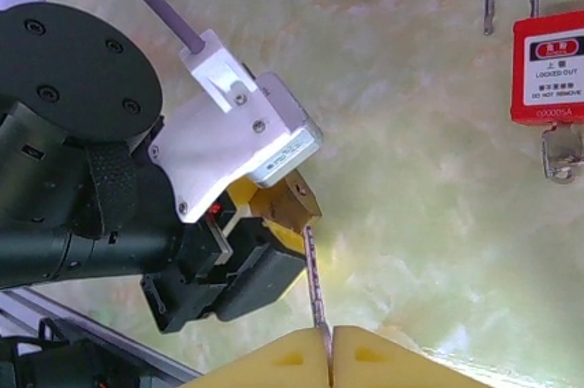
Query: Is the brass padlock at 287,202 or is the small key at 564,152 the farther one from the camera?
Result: The brass padlock
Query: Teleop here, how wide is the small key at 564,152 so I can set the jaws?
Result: 21 mm
